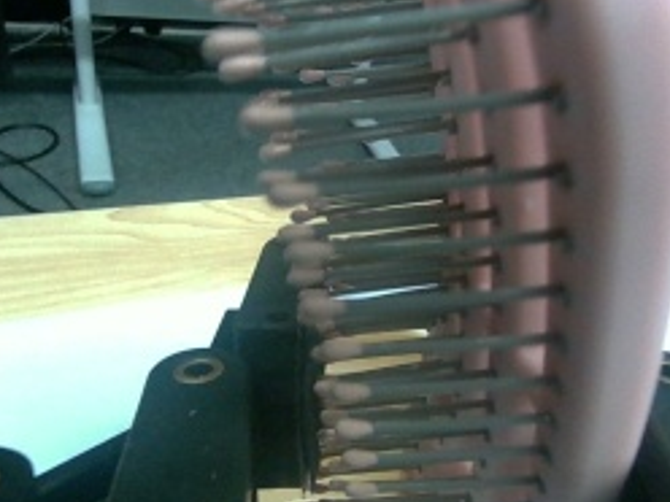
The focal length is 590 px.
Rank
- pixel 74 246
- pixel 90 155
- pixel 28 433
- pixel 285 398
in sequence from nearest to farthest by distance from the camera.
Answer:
1. pixel 285 398
2. pixel 28 433
3. pixel 74 246
4. pixel 90 155

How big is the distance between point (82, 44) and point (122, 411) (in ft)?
4.593

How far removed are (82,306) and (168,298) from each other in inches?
1.65

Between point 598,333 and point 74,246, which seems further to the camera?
point 74,246

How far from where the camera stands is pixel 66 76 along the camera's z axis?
162.9cm

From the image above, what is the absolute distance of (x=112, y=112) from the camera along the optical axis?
5.048ft

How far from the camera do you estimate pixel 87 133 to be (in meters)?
1.381

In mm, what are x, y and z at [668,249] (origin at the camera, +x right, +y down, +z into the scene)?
(30, 0, 53)

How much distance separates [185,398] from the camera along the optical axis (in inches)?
2.74

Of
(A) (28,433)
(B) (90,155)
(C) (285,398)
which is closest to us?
(C) (285,398)

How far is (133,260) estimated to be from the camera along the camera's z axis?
308 millimetres

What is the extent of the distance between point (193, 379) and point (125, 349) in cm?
19.1

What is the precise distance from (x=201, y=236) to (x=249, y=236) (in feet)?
0.090

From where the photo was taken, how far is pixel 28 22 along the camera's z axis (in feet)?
5.276

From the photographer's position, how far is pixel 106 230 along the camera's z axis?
326mm

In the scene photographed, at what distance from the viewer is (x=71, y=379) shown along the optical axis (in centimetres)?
23.3

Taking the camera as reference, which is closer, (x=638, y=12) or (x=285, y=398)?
(x=638, y=12)

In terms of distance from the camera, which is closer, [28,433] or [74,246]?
[28,433]

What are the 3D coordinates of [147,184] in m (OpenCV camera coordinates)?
(-0.425, -0.149, 1.338)

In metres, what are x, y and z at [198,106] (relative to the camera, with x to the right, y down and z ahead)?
(-0.377, -0.399, 1.635)

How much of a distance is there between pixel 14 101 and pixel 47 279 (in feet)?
4.701

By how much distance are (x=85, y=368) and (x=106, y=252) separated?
0.292 ft

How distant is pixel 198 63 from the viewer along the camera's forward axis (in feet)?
6.029
